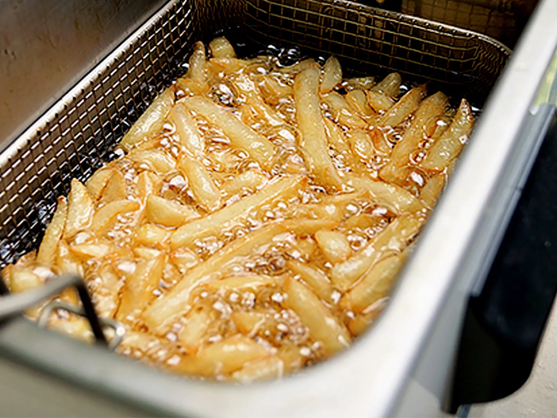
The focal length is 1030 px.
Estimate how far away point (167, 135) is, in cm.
47.4
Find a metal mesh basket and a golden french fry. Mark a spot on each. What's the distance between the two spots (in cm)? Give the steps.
Metal mesh basket: pixel (155, 67), depth ≈ 49.9 cm
Golden french fry: pixel (203, 275), depth ≈ 39.4 cm
Difference in the image plane ≈ 9.6 cm
Depth difference = 49.9 - 39.4 = 10.5 cm
Distance = sqrt(difference in the image plane^2 + depth difference^2) = sqrt(9.6^2 + 10.5^2) = 14.2 cm
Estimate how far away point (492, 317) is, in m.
0.336
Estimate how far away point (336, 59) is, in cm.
50.5
